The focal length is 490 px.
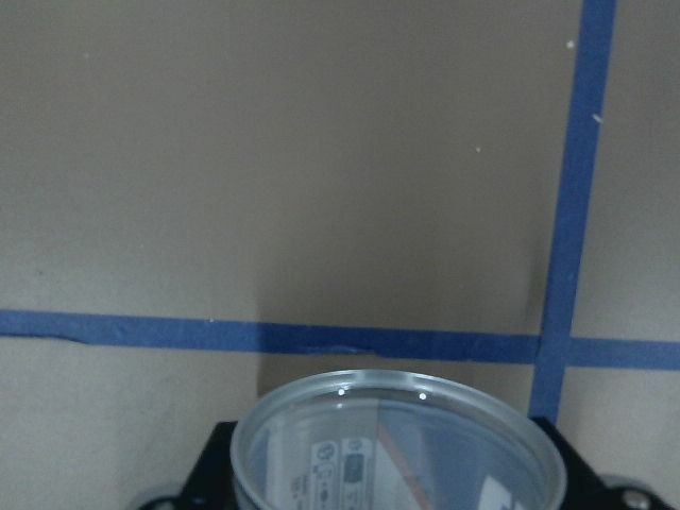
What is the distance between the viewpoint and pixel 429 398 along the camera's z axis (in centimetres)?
14.9

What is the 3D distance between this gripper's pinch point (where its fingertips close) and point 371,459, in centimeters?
1.6

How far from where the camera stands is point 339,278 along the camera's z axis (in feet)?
0.505

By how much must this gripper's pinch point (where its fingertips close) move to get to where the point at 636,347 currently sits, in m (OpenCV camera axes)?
(0.085, -0.028, 0.001)

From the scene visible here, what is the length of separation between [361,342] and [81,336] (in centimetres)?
8.8

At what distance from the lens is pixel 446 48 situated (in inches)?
5.61

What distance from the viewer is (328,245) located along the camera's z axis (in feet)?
0.498

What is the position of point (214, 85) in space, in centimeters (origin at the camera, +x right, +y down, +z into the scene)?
(-3.7, -4.9, 14.2)

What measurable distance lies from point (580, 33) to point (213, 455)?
0.156 meters

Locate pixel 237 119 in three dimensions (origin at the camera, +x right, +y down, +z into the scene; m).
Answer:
(-0.030, -0.040, 0.144)

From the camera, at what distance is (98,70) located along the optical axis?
0.459ft

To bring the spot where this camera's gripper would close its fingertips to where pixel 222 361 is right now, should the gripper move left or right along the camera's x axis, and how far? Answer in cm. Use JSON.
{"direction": "left", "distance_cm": 5.0}

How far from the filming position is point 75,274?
15.0 cm

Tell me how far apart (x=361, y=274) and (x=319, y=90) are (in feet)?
0.185

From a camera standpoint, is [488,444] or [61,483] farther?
[61,483]

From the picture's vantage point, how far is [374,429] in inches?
5.74

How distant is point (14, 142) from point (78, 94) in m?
0.024

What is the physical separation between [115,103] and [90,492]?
4.96 inches

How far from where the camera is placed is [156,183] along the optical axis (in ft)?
0.480

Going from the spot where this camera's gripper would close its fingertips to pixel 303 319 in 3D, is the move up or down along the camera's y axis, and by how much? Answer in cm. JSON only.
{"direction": "up", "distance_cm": 3.8}

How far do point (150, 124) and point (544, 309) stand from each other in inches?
5.25

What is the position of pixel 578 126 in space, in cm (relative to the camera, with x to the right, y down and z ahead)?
(7.1, -3.9, 14.8)

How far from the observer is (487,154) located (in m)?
0.148

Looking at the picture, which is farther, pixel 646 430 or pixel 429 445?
pixel 646 430
